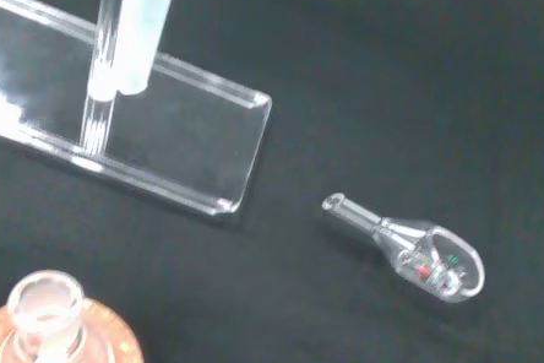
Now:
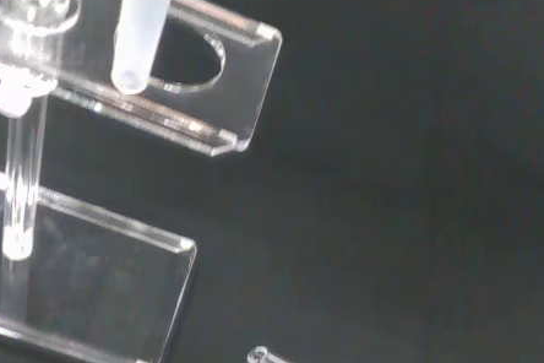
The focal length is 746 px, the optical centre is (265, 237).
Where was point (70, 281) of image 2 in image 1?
[152, 125]
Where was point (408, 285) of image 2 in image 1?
[475, 150]
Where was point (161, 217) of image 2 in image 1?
[235, 73]
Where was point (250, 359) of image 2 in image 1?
[325, 205]
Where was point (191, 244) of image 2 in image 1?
[266, 99]
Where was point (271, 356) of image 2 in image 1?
[347, 202]
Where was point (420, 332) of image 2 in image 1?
[487, 194]
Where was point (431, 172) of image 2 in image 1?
[497, 48]
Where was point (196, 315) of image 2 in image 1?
[272, 164]
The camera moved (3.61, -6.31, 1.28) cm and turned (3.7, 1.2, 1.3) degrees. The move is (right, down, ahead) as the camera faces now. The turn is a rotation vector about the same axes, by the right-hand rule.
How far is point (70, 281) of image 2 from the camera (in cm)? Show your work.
Same point in image 1: (152, 125)
Lens distortion: small
Without the rotation = (152, 125) rotated by (-3.7, -1.2, -1.3) degrees = (135, 176)
Disparity in y = 176 - 281 = -105 px
Pixels from centre = 176 - 237 = -61 px
Depth = (focal length * move down - pixels from centre * move ahead) / disparity = (746 * (-6.31) - (-61) * 1.28) / (-105) = (-4707.26 - (-78.08)) / (-105) = -4629.18 / (-105) = 44.1 cm
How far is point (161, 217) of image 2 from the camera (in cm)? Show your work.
Same point in image 1: (235, 73)
Lens distortion: small
Without the rotation = (235, 73) rotated by (-3.7, -1.2, -1.3) degrees = (217, 124)
Disparity in y = 124 - 217 = -93 px
Pixels from centre = 124 - 237 = -113 px
Depth = (focal length * move down - pixels from centre * move ahead) / disparity = (746 * (-6.31) - (-113) * 1.28) / (-93) = (-4707.26 - (-144.64)) / (-93) = -4562.62 / (-93) = 49.1 cm
